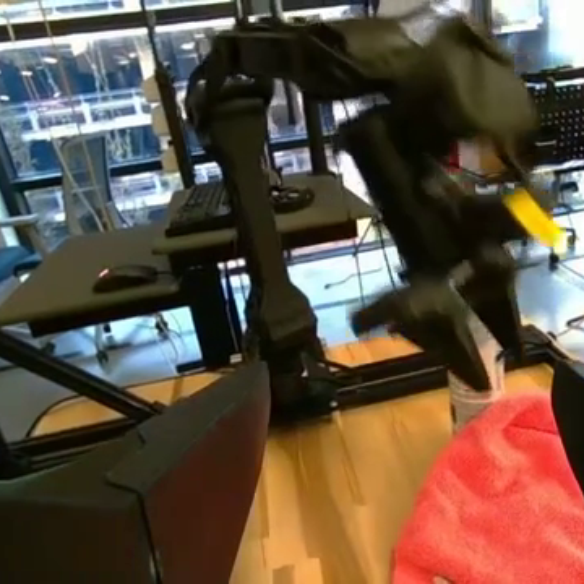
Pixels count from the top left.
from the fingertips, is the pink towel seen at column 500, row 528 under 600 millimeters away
Yes.
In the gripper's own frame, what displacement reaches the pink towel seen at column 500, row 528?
Right 104 millimeters, down 300 millimeters, forward 262 millimeters.
